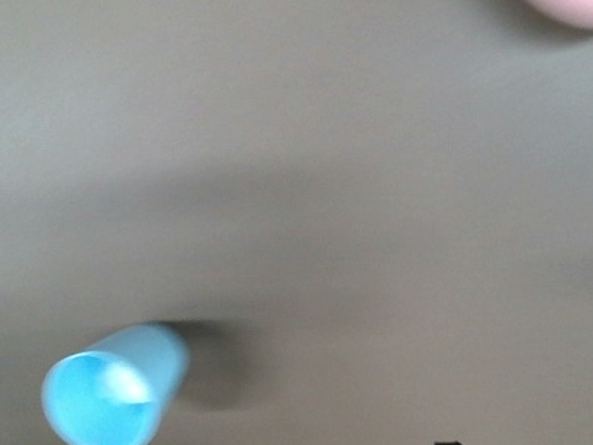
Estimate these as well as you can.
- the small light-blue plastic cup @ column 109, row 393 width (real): 73 mm.
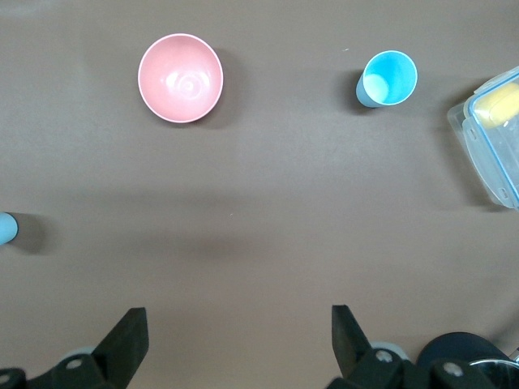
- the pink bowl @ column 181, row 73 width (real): 133 mm.
